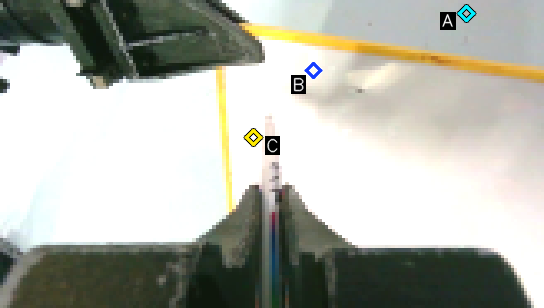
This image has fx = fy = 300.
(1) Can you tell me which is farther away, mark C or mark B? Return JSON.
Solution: {"estimate": "mark C"}
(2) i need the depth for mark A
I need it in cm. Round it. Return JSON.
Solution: {"estimate_cm": 35}
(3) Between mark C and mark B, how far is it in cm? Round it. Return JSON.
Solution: {"estimate_cm": 8}
